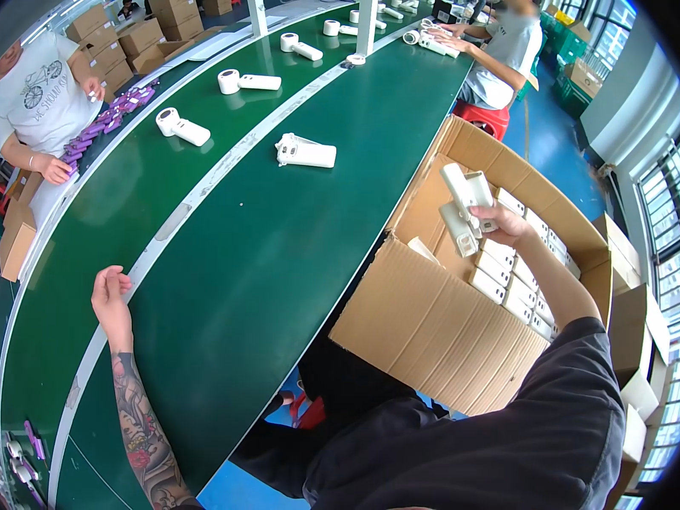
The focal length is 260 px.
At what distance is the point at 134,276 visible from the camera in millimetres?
359

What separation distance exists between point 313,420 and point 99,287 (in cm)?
53.5

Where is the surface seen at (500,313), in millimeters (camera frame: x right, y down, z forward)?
(282, 98, 385)

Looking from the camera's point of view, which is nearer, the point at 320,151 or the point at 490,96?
the point at 320,151

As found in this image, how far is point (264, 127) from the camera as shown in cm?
49.1

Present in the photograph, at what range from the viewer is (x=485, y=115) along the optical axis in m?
1.089

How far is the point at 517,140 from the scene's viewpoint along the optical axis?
5.265ft

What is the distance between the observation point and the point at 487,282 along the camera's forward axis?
1.741ft

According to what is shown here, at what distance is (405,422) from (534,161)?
2.153m

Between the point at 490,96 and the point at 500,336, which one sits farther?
the point at 490,96

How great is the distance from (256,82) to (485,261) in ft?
2.319

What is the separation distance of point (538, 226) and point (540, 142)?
1.976 metres

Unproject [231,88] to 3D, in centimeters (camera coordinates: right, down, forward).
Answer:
(-27.3, -44.1, 54.1)

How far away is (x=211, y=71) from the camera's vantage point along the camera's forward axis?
2.076 ft

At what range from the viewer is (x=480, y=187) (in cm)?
41.9

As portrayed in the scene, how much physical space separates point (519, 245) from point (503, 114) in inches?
47.15

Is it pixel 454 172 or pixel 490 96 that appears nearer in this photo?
pixel 454 172

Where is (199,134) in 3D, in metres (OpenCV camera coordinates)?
(-0.301, -0.267, 0.467)

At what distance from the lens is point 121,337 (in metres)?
0.276

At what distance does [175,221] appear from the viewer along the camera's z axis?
1.322ft

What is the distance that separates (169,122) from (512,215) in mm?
734
